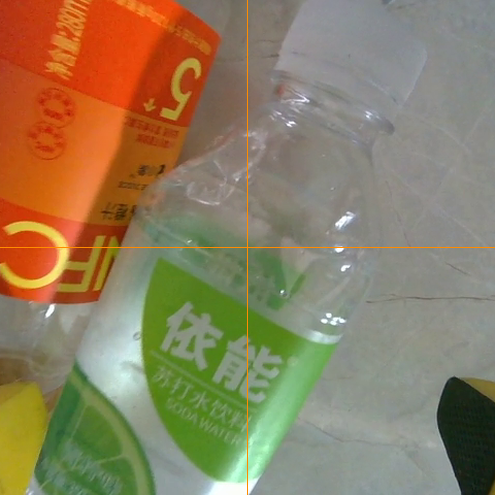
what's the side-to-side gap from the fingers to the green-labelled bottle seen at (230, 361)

That's 0.1 inches to the left.

